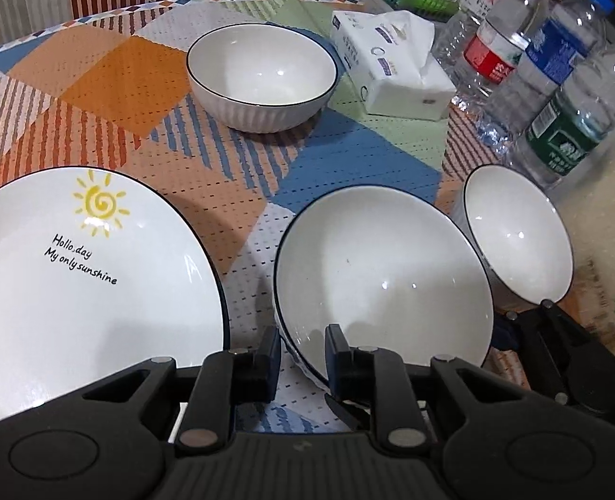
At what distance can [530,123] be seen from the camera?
0.922 ft

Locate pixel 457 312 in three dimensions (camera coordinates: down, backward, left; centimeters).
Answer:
(3.4, -18.3, -8.3)

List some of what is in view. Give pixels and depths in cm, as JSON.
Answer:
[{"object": "bowl", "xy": [383, 278], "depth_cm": 20.2}]

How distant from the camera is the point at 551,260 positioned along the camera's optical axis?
24.7 centimetres

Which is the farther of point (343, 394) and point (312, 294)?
point (312, 294)

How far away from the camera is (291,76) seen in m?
0.29

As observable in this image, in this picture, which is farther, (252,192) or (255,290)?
(252,192)

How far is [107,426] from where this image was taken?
57 mm

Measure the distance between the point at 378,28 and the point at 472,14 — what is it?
12.7cm

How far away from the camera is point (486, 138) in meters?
0.35

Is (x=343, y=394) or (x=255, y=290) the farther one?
(x=255, y=290)

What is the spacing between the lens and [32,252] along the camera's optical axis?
0.567ft

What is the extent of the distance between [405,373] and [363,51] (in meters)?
0.31

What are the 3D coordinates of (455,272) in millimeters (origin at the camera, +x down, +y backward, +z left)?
(13, -188, -84)

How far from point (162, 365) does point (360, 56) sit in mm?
321

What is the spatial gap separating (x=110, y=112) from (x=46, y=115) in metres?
0.07

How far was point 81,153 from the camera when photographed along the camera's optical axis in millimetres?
239

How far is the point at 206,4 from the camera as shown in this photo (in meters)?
0.37
